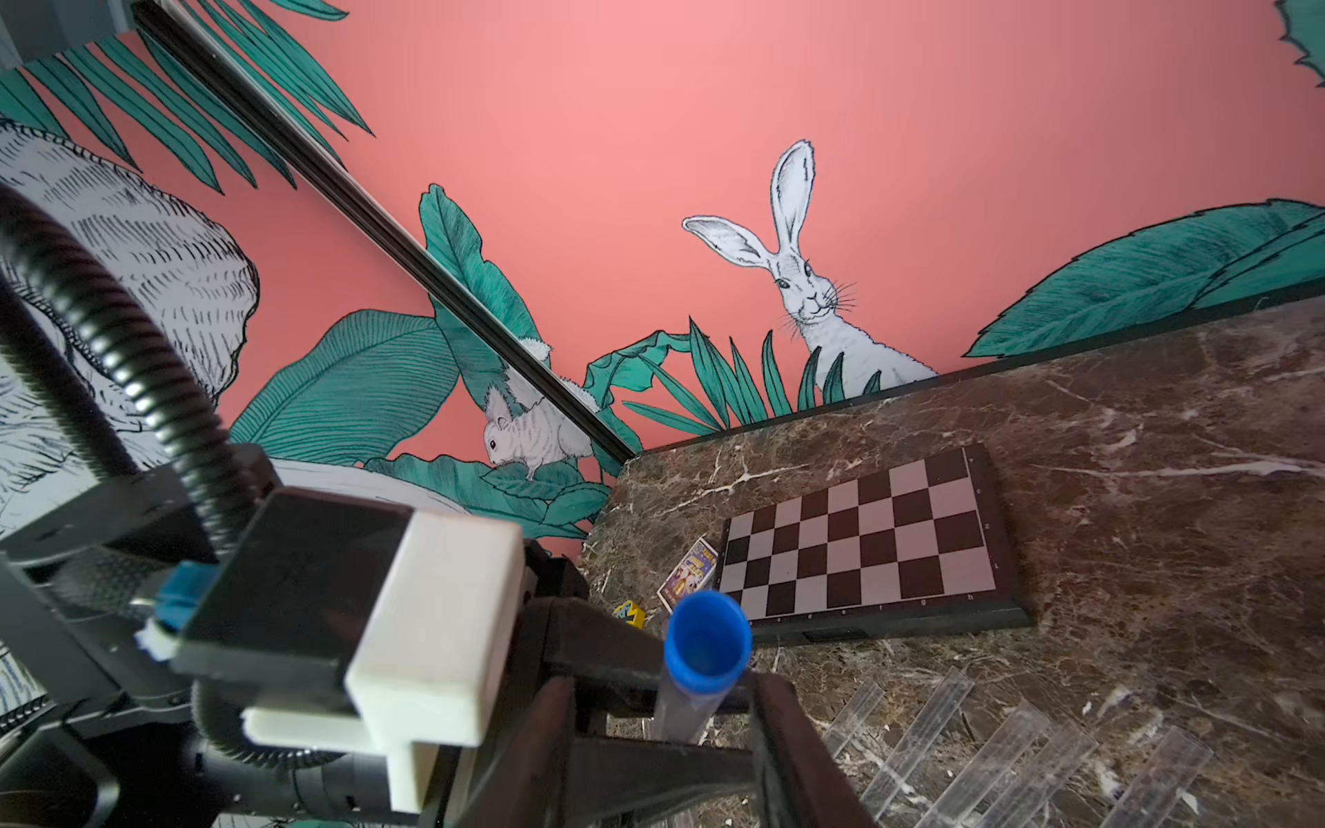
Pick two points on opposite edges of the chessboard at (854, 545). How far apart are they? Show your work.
Real size ≈ 14.5 cm
Opposite edges: (838, 483), (879, 637)
Size in pixels = √((879 - 838)² + (637 - 483)²) = 159 px
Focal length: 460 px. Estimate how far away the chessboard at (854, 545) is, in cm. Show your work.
Depth = focal length · real size / size in pixels = 460 · 14.5 / 159 = 41.9 cm
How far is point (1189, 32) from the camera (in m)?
0.299
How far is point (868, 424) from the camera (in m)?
0.549
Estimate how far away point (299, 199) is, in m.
0.720
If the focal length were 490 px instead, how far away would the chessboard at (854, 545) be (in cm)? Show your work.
Depth = focal length · real size / size in pixels = 490 · 14.5 / 159 = 44.7 cm
